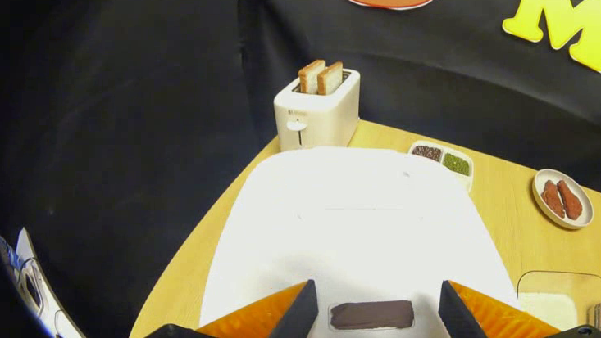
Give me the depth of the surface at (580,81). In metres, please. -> The surface at (580,81) sits about 0.337 m away.
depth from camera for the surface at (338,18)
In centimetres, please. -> I'd say 56.5 cm.
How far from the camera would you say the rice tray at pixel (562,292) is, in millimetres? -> 215 mm.
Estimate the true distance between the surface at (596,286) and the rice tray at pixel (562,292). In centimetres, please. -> About 10.8 cm apart.
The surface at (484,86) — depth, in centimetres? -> Roughly 50.4 cm from the viewpoint.
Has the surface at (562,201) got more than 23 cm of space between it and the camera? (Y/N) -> Y.
